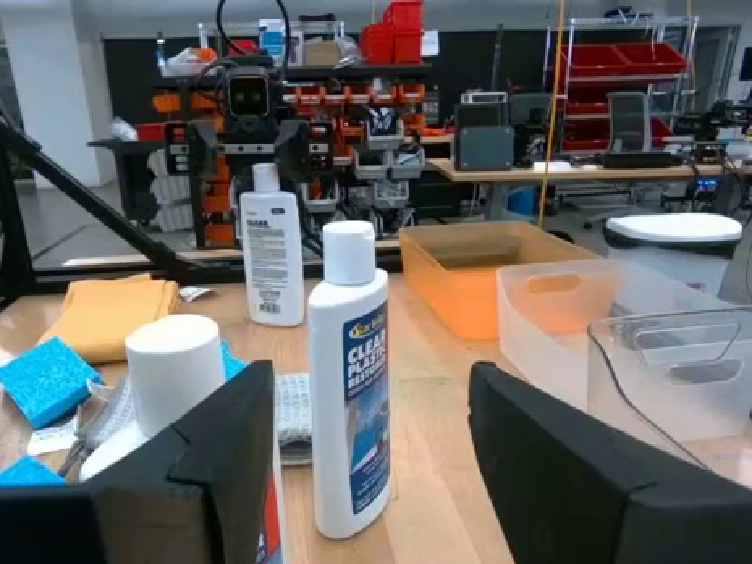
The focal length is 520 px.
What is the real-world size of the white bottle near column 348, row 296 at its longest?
17.7 cm

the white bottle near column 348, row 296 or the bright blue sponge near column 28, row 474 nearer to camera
The white bottle

